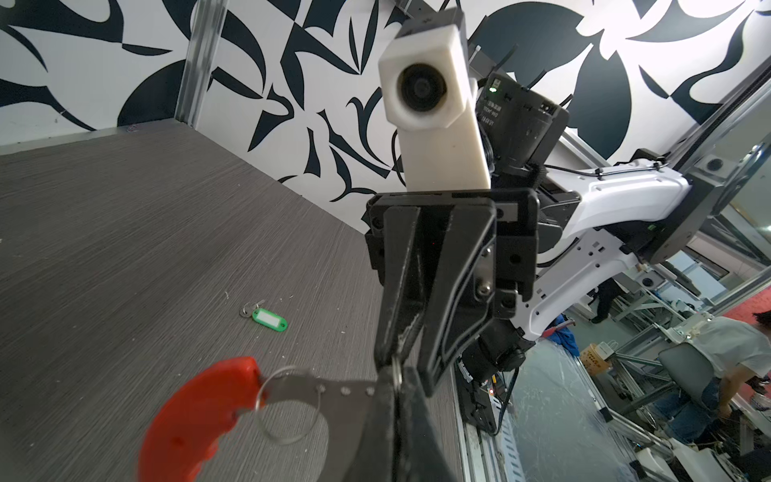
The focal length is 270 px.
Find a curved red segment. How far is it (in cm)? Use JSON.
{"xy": [196, 417], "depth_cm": 9.3}
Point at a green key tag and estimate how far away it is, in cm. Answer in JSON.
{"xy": [263, 317], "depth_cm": 37.7}
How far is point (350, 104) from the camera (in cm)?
62.1
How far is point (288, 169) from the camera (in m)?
0.697
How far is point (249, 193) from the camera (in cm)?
56.7
